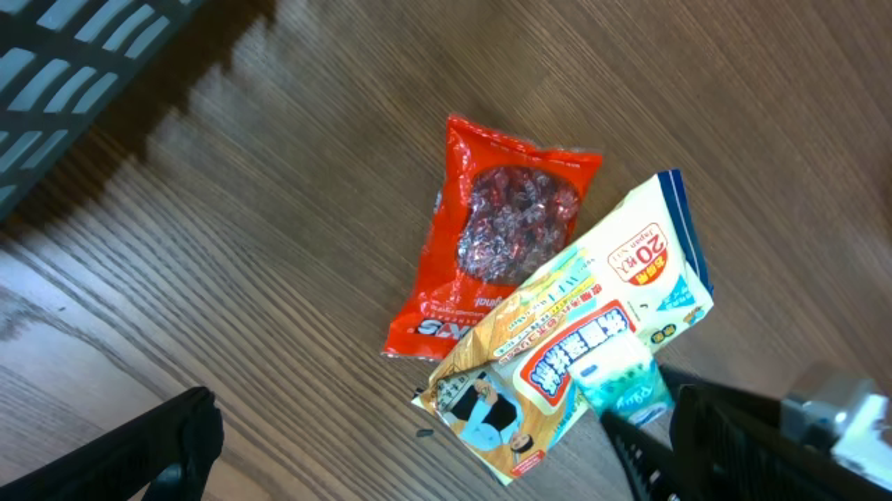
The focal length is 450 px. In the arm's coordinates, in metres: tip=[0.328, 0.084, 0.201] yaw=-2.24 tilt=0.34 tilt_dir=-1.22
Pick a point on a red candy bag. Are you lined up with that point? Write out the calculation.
Red candy bag: at (516, 187)
Going straight down, the gripper lands at: (386, 249)
Gap right in the image ≈ 0.077 m
Gap up in the image ≈ 0.043 m
Image right, in the arm's axes = (cos(yaw), sin(yaw)) = (cos(-2.24), sin(-2.24)) = (-0.620, -0.784)
Image up, in the arm's axes = (-sin(yaw), cos(yaw)) = (0.784, -0.620)
Move = gap right × image right + gap up × image up = 0.077 × (-0.620, -0.784) + 0.043 × (0.784, -0.620) = (-0.014, -0.087) m
Goal = tip + move = (0.328, 0.084) + (-0.014, -0.087) = (0.314, -0.003) m
Length of the move = √((-0.014)² + (-0.087)²) = 0.088 m
Lined up (within 0.02 m)? 0.088 ≥ 0.02, so no
